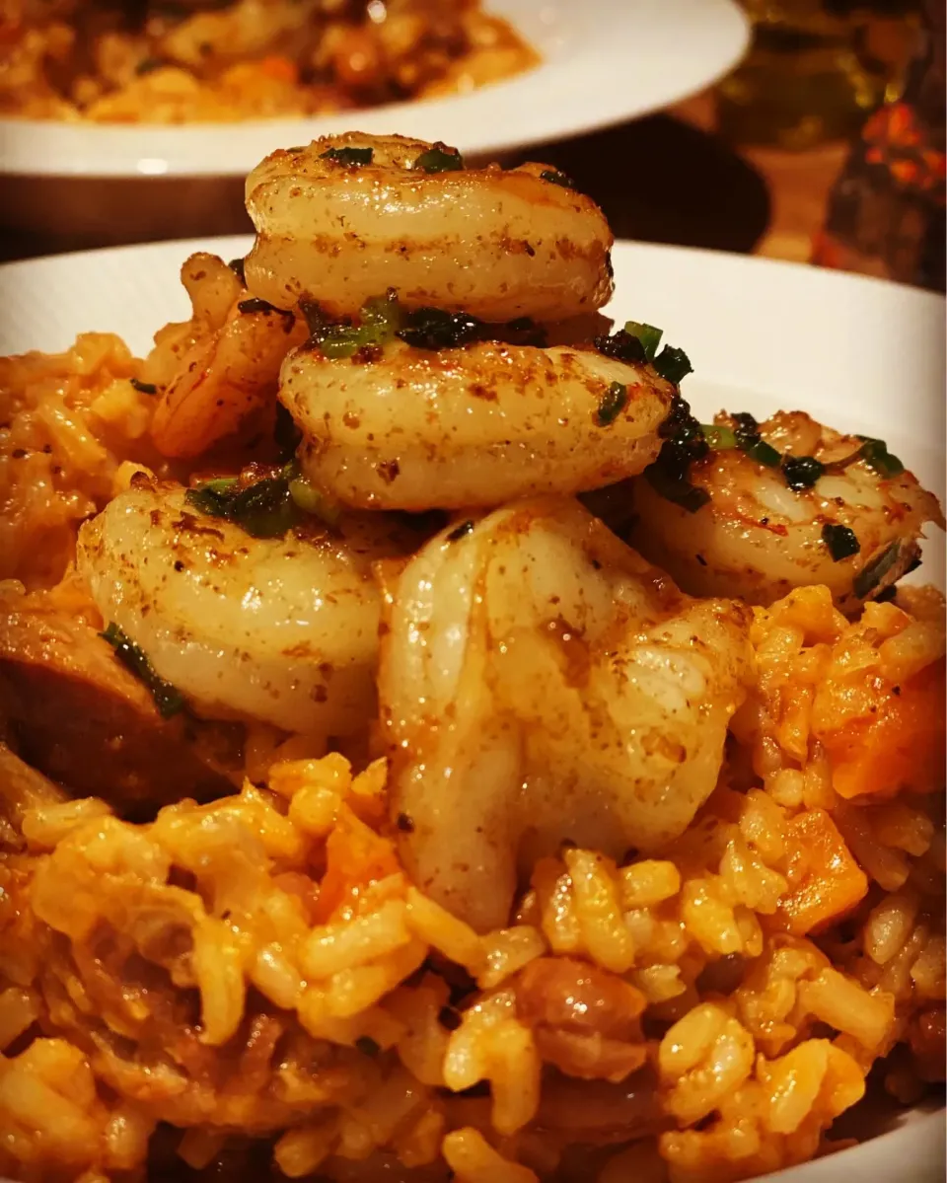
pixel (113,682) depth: 23.5 cm.
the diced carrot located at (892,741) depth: 23.8 cm.
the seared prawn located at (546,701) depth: 21.7 cm.
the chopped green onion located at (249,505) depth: 24.2 cm.
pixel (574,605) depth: 22.6 cm.
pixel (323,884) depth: 22.7 cm.
